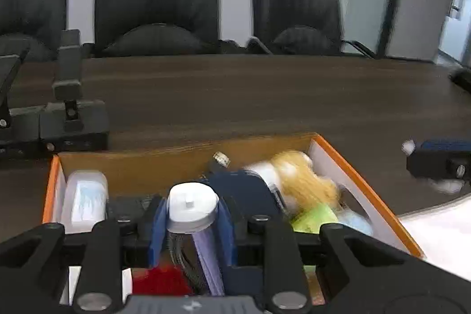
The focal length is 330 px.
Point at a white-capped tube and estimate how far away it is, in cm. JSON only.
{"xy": [192, 205], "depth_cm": 13.4}
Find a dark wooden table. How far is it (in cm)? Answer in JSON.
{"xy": [284, 98], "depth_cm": 64.6}
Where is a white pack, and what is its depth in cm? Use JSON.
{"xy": [86, 201], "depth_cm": 29.3}
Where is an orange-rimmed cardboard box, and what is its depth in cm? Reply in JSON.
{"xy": [369, 198], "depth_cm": 31.3}
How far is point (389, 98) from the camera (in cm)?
69.6
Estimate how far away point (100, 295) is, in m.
0.063
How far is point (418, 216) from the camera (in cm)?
36.3
